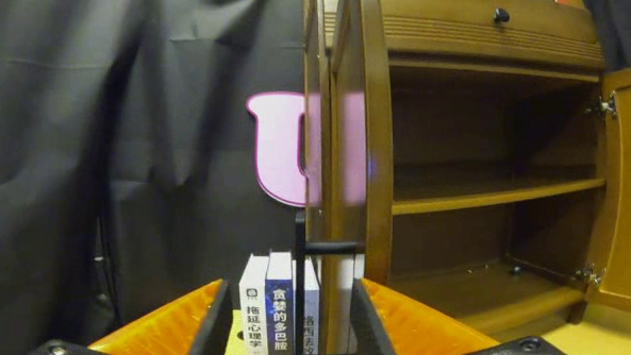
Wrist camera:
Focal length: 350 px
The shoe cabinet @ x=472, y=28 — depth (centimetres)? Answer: About 40.3 centimetres.
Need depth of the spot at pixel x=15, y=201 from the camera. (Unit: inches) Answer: About 13.3 inches.
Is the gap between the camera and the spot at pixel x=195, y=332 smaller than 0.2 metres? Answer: Yes.
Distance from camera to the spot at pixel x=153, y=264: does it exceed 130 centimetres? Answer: No.
